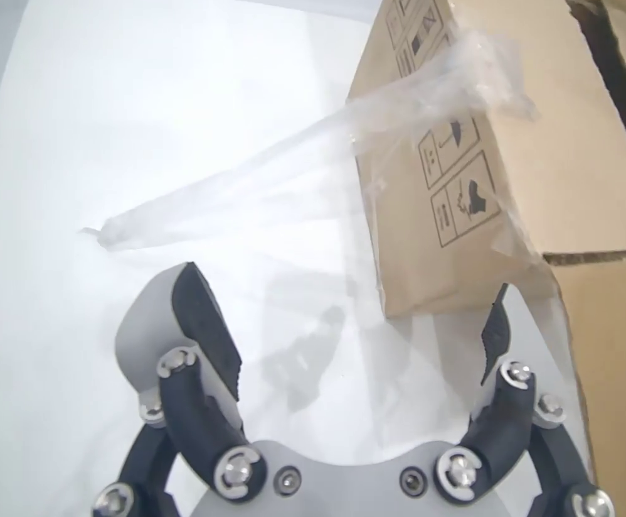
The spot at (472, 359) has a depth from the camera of 26.0 centimetres.
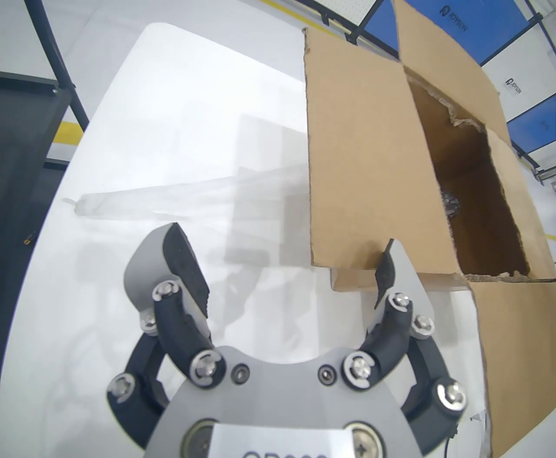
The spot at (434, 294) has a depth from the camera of 37.2 centimetres.
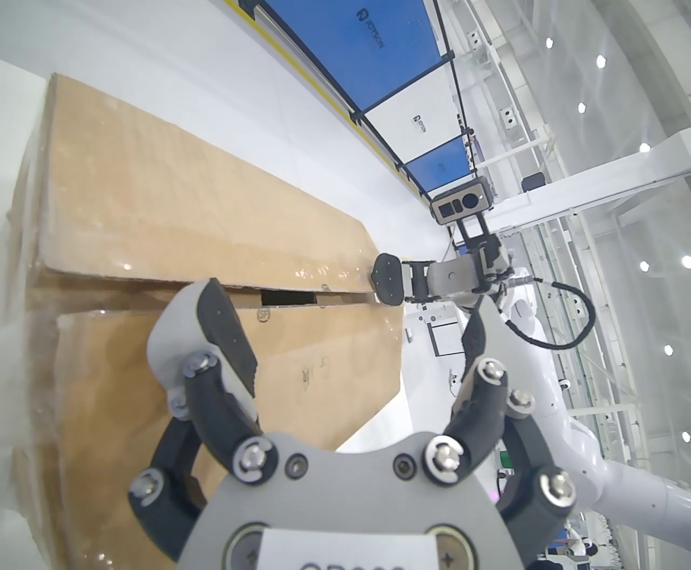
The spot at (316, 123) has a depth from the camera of 205.1 centimetres.
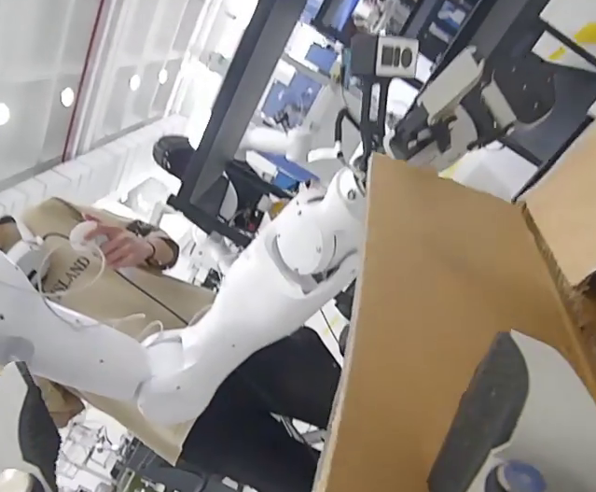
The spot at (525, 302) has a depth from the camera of 23.0 centimetres.
